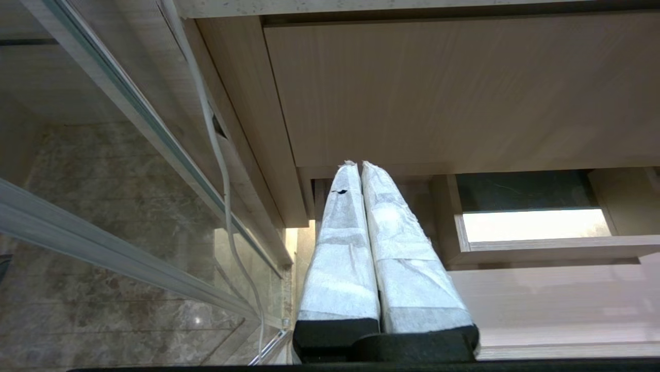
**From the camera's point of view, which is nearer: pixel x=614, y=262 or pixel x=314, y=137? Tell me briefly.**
Pixel x=314, y=137 sits closer.

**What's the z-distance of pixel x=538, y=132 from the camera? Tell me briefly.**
It's about 47.2 centimetres away.

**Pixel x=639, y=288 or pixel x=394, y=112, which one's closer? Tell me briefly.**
Pixel x=394, y=112 is closest.

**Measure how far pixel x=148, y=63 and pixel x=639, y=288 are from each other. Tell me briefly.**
Roughly 89.3 centimetres.

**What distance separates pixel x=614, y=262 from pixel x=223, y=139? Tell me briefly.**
Looks like 78.1 centimetres.

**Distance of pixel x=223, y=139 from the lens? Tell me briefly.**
The depth is 38.0 centimetres.

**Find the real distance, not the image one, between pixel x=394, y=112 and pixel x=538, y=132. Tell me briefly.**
~22.6 centimetres

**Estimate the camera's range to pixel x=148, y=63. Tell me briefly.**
The camera is 27.0 centimetres from pixel x=148, y=63.

